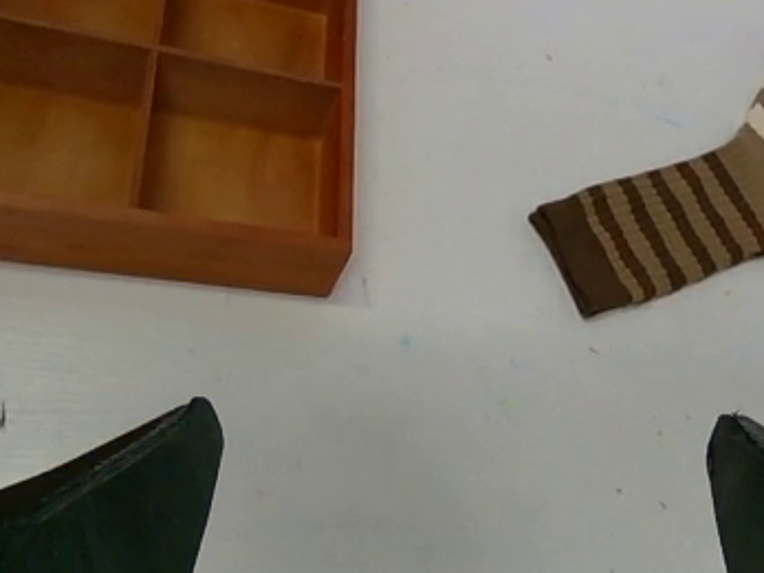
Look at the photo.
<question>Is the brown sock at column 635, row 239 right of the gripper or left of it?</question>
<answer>right</answer>
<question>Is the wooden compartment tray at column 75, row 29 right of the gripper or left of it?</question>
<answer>left</answer>
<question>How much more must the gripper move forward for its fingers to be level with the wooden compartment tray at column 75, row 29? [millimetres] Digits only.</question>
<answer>248</answer>
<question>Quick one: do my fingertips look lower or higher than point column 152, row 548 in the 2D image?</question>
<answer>higher</answer>
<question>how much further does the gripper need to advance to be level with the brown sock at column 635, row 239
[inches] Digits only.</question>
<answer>10.8</answer>
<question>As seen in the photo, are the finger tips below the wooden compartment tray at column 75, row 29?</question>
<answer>yes</answer>
